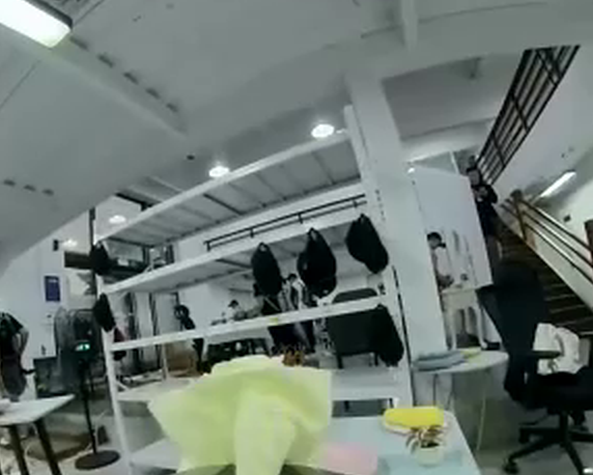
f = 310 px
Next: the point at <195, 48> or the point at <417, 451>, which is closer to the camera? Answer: The point at <417, 451>
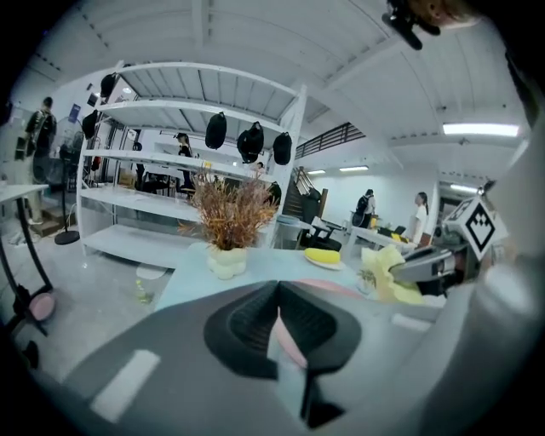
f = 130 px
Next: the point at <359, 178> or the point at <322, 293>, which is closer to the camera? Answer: The point at <322, 293>
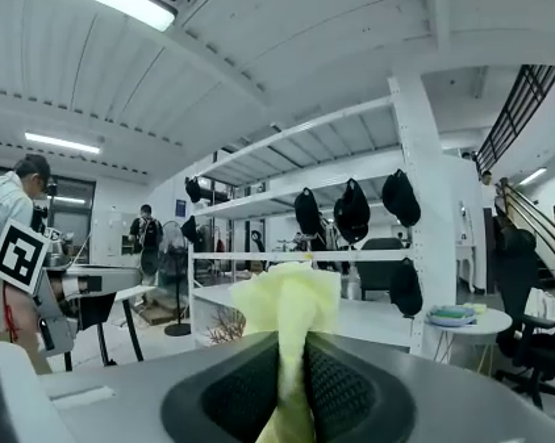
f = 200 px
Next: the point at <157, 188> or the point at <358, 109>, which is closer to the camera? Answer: The point at <358, 109>
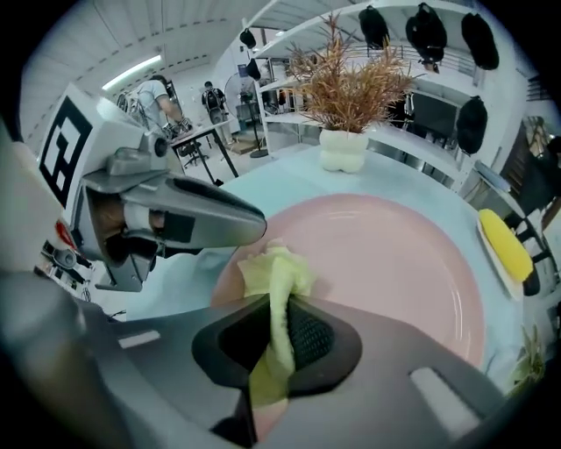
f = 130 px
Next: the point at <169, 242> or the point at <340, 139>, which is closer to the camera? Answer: The point at <169, 242>
